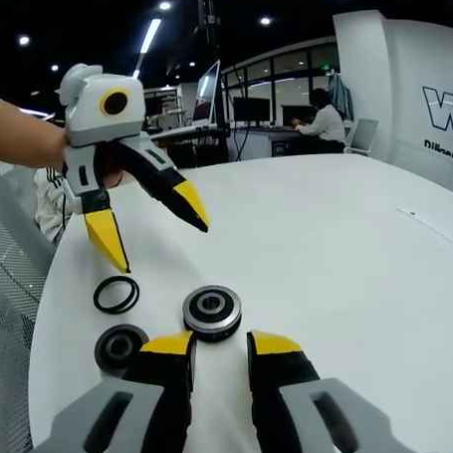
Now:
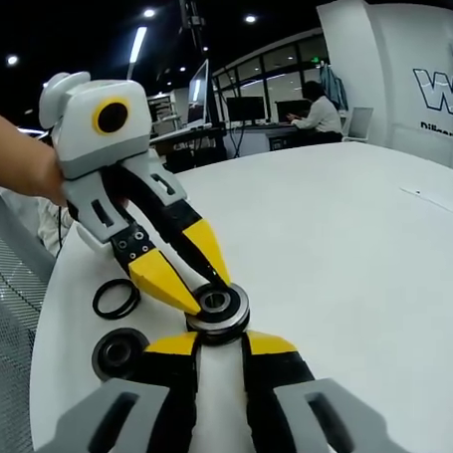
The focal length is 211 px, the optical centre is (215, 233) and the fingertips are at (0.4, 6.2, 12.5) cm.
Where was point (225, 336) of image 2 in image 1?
[219, 336]
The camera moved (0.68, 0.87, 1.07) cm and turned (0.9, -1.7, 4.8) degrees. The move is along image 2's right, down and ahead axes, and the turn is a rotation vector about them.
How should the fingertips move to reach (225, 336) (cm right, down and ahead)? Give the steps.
Same point in image 1: (219, 336)
Lens distortion: too large to triangulate
Estimated depth ≈ 11.6 cm
Right of the camera ≈ 0.6 cm
Down from the camera ≈ 6.2 cm
From the fingertips = (right, down, depth) - fingertips = (0.6, 6.2, 11.6) - (0.4, 6.2, 12.5) = (0.2, 0.0, -0.9) cm
Between the fingers? yes
